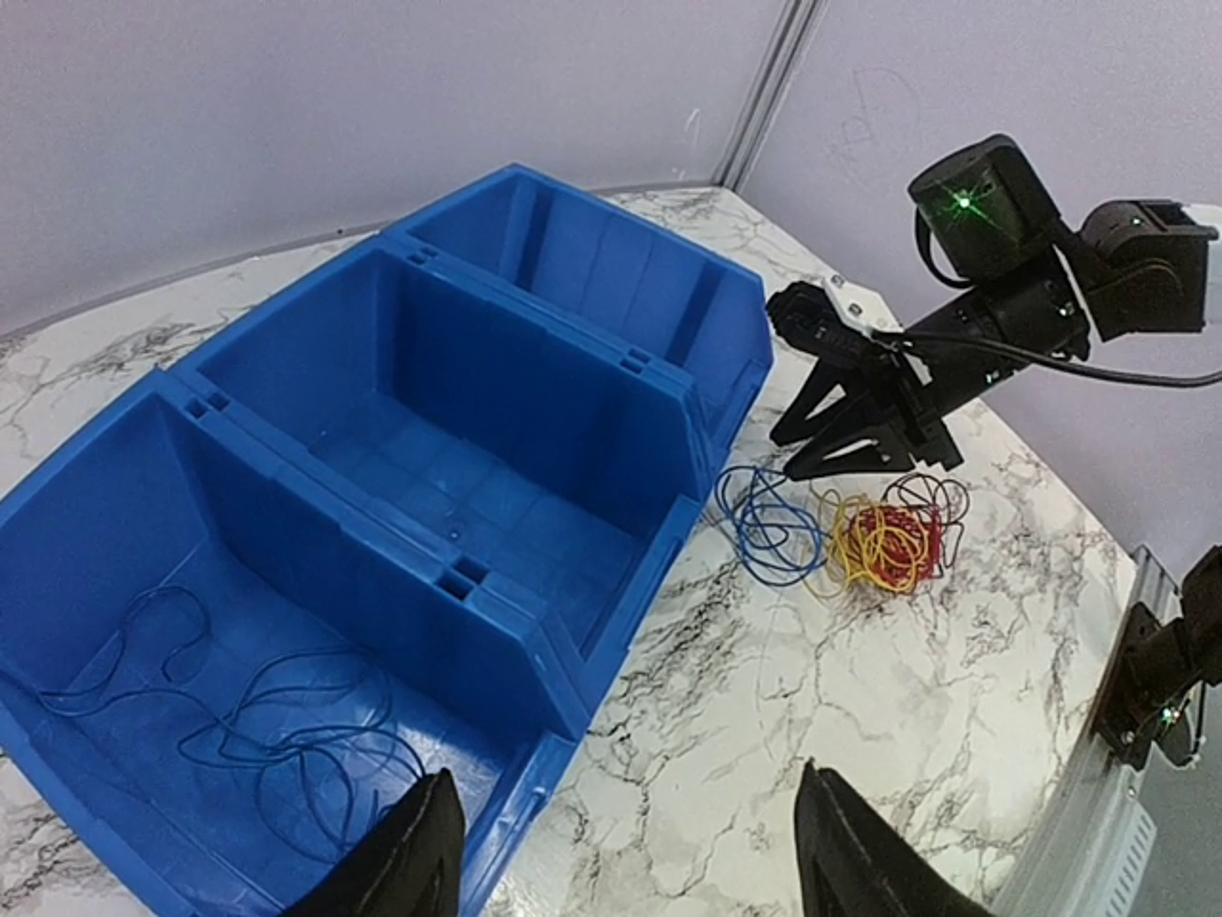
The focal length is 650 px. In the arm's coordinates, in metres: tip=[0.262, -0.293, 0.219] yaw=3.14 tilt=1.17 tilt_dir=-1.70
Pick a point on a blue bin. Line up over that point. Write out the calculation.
Blue bin: at (537, 237)
Going straight down, the gripper lands at: (508, 878)
Error right in the image: about -0.026 m (as if seen from straight overhead; perspective puts the point's pixel right of the landing spot)
Error up in the image: about 0.415 m
Image right, in the arm's axes = (cos(yaw), sin(yaw)) = (cos(3.14), sin(3.14)) = (-1.000, 0.002)
Image up, in the arm's axes = (-sin(yaw), cos(yaw)) = (-0.002, -1.000)
Move = error right * image right + error up * image up = -0.026 * (-1.000, 0.002) + 0.415 * (-0.002, -1.000) = (0.025, -0.415) m
Goal = tip + move = (0.262, -0.293) + (0.025, -0.415) = (0.287, -0.708) m
Distance to move = sqrt(0.025^2 + (-0.415)^2) = 0.416 m
Lined up to begin with (within 0.02 m)? 0.416 >= 0.02, so no
